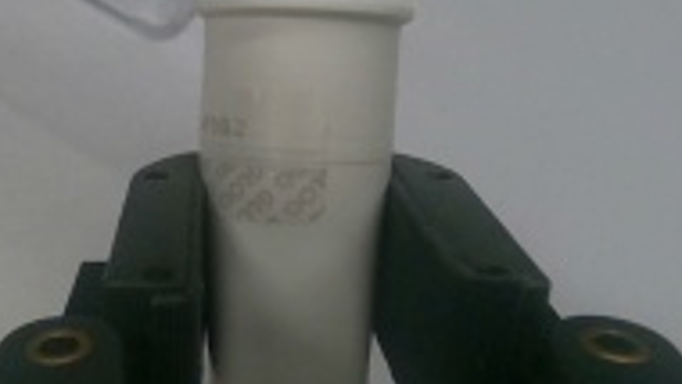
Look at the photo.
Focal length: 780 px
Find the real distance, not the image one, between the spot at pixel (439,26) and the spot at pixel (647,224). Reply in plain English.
My estimate is 79mm.
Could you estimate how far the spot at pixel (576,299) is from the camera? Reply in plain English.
211mm from the camera.
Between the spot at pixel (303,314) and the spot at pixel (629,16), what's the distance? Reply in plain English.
I'd say 211mm.
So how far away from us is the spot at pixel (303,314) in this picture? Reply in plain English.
Depth: 81mm.
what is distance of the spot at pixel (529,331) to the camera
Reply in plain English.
74mm, roughly.
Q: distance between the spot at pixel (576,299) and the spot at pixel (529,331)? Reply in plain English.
Straight line: 144mm.
